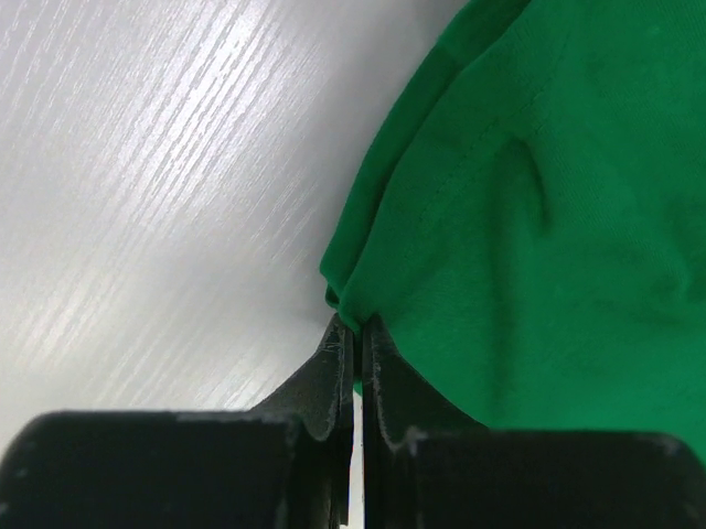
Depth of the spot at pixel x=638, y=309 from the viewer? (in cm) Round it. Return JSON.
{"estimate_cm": 15}
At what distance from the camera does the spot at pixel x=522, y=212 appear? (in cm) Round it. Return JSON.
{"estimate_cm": 14}
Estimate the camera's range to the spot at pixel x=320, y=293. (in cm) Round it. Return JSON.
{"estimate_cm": 15}
